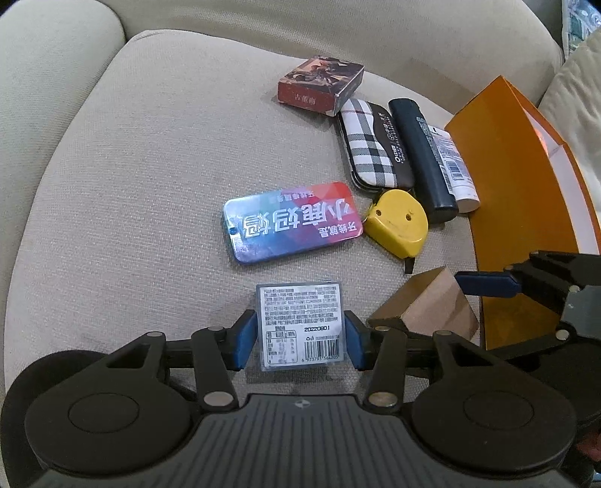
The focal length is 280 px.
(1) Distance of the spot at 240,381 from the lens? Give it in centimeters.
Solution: 14.8 cm
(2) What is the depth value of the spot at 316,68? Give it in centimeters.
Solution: 21.9 cm
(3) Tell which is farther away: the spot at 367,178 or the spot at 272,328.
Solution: The spot at 367,178
